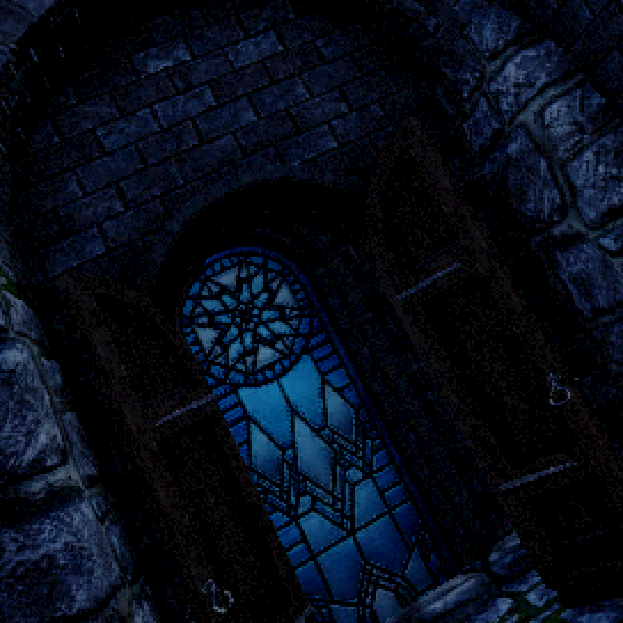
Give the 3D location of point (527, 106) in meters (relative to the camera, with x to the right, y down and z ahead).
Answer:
(1.18, -1.13, 3.82)

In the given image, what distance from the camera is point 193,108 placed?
442cm

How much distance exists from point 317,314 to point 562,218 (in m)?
3.01

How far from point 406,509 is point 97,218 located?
3743 millimetres

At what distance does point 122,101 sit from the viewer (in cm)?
437

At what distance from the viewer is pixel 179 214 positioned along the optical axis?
13.7 ft

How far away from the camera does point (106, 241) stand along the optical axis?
4.24m

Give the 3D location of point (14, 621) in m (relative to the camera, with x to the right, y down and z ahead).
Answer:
(-1.13, 1.12, 3.10)

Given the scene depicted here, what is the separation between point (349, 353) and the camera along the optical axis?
22.0 feet

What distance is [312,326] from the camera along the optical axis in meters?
6.69

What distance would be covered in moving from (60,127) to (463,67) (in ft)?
8.07

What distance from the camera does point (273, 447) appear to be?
6.51 metres

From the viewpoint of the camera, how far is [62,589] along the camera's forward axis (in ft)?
10.3

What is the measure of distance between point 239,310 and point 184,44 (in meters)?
2.73

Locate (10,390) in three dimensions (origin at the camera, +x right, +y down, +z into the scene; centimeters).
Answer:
(-126, 29, 322)

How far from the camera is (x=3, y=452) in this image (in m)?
3.17
